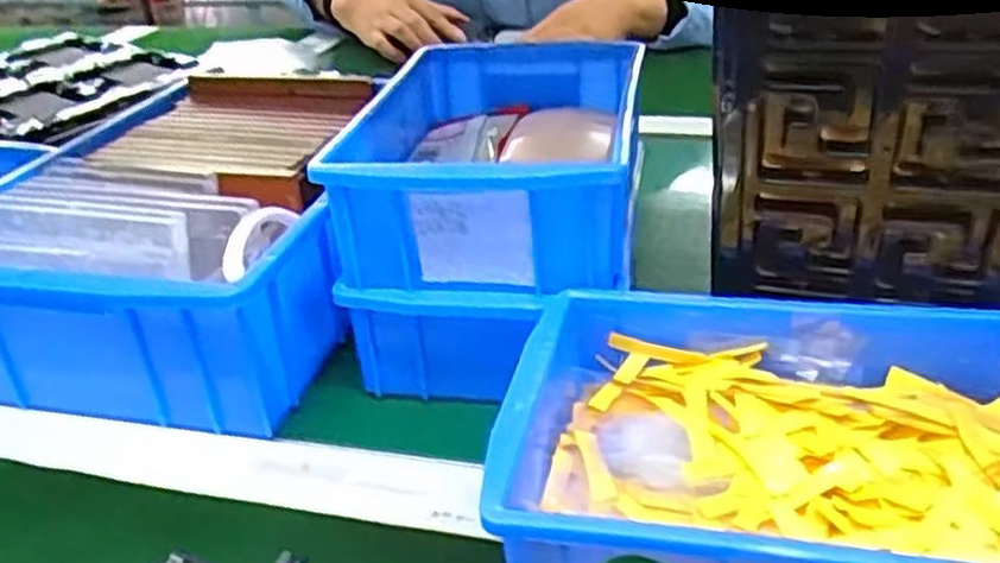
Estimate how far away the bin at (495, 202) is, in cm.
44.7
